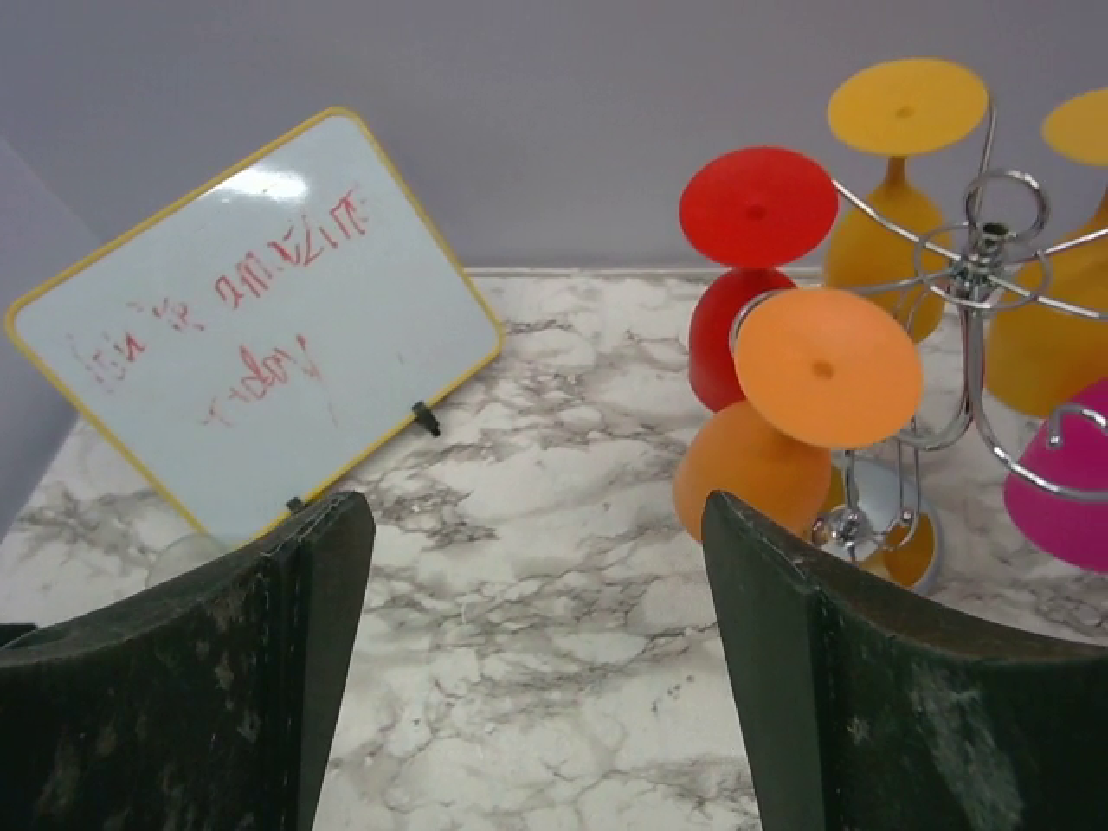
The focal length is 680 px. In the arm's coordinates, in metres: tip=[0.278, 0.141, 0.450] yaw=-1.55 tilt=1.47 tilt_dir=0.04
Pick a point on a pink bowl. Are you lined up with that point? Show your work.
Pink bowl: pixel (1067, 528)
Spot straight below the gripper: (650, 774)
Offset right in the image ≈ 0.231 m
Offset up in the image ≈ 0.078 m
Image right, in the arm's axes = (cos(yaw), sin(yaw)) = (cos(-1.55), sin(-1.55)) = (0.021, -1.000)
Image up, in the arm's axes = (-sin(yaw), cos(yaw)) = (1.000, 0.021)
Move = offset right · image right + offset up · image up = 0.231 · (0.021, -1.000) + 0.078 · (1.000, 0.021) = (0.083, -0.229) m
Goal = tip + move = (0.278, 0.141) + (0.083, -0.229) = (0.361, -0.088) m
Distance to move = √(0.083² + (-0.229)²) = 0.244 m
Lined up (within 0.02 m)? 0.244 ≥ 0.02, so no
